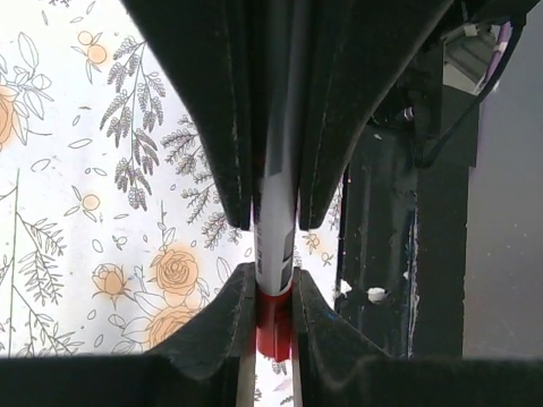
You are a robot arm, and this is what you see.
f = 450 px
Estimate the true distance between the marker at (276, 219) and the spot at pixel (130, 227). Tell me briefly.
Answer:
Just about 7.4 inches.
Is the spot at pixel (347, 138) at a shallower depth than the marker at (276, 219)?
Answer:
Yes.
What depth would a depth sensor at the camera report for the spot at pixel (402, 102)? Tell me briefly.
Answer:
Roughly 13.6 inches.
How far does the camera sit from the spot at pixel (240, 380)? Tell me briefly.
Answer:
Close to 3.1 inches.
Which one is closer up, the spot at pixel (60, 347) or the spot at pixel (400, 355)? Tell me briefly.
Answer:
The spot at pixel (60, 347), I think.
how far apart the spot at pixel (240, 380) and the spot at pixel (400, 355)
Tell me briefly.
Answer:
About 11.3 inches, straight-line.
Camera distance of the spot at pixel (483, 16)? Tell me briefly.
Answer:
Depth: 10.9 inches.
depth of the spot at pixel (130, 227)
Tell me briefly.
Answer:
Maybe 10.5 inches.
